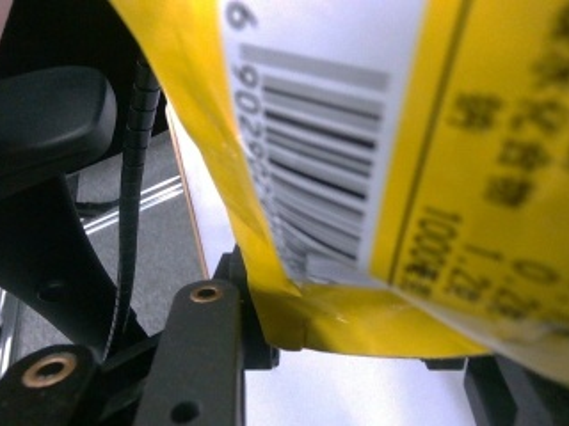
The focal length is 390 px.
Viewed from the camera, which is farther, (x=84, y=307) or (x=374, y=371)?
(x=84, y=307)

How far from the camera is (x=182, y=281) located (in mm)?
1048

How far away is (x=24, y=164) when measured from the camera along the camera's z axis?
0.20m

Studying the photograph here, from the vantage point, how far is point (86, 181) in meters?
1.38

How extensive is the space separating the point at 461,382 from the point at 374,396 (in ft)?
0.11

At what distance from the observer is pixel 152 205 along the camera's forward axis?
4.057 feet

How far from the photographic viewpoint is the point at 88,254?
30.5cm

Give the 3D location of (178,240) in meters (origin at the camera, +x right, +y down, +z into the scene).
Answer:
(-0.302, 0.079, 1.129)

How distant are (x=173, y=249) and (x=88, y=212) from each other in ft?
1.23

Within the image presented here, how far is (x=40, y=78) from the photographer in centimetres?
23.7

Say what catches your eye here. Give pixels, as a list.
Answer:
- barcode (313, 151)

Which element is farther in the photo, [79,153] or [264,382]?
[79,153]

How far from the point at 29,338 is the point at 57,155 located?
1.06 m

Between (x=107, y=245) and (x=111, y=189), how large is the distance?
223 mm

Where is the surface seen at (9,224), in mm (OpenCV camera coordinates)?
(-175, 7, 255)

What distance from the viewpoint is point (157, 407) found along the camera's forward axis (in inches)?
2.12

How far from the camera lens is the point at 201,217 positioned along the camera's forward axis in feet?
0.77

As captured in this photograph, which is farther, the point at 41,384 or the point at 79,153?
the point at 79,153
